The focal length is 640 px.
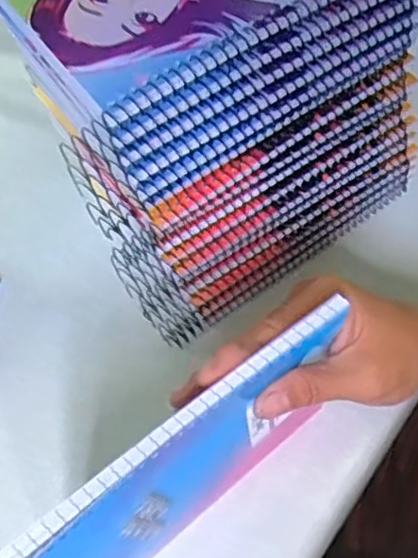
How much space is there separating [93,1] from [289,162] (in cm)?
14.0

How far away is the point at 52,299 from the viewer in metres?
0.461

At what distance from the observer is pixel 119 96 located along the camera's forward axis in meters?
0.304

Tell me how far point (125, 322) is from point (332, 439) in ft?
0.527

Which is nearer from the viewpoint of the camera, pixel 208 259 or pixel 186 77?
pixel 186 77

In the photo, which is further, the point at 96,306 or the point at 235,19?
the point at 96,306

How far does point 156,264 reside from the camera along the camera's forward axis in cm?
37.5

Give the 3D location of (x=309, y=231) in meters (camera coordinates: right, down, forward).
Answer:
(0.069, -0.032, 0.434)

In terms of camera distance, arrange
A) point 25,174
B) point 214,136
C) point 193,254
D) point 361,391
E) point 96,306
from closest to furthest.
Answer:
point 361,391 < point 214,136 < point 193,254 < point 96,306 < point 25,174

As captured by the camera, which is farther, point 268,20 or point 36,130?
point 36,130

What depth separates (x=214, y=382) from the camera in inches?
10.31

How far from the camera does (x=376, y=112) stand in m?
0.396

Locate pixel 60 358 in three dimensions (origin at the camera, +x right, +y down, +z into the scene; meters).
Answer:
(-0.100, 0.054, 0.433)

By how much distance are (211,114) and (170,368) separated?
0.173 m

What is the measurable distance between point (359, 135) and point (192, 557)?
0.900 ft

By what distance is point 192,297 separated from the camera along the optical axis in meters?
0.411

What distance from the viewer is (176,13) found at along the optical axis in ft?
1.078

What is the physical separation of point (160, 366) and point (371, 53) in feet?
0.763

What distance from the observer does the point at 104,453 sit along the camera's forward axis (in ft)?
1.307

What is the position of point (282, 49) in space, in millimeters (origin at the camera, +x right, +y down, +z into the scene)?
(38, -117, 325)

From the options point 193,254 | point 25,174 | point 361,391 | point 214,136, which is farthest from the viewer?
point 25,174

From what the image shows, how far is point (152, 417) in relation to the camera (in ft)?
1.331

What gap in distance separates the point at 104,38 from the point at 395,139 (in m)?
0.207
